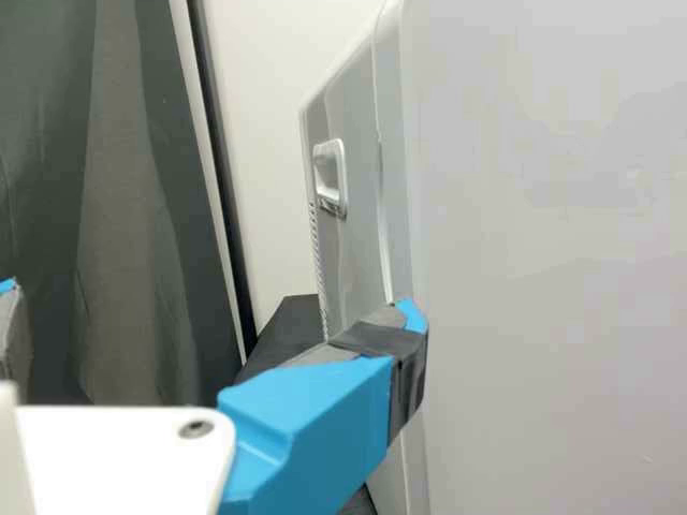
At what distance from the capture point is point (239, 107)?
0.778 metres

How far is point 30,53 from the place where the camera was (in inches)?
27.15

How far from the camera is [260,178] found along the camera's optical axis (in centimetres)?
79.9

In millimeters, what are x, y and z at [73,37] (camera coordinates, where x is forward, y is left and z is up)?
(683, 375, 312)

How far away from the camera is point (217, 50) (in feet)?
2.494

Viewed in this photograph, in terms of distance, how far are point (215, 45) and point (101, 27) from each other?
0.521ft

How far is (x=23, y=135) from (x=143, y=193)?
7.41 inches

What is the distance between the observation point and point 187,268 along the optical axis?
29.53 inches

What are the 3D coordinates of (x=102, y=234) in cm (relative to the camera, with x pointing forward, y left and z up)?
(74.2, 36.5, 3.8)

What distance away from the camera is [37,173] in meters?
0.726

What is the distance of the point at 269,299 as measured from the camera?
0.839m

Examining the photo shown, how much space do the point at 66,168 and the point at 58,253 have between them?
0.132m

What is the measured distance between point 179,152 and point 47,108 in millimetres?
196

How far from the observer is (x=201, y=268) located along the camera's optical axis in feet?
2.459

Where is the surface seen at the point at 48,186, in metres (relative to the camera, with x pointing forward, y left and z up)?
(0.729, 0.437, 0.110)

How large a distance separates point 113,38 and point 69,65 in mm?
76

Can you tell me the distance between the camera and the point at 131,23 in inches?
26.67
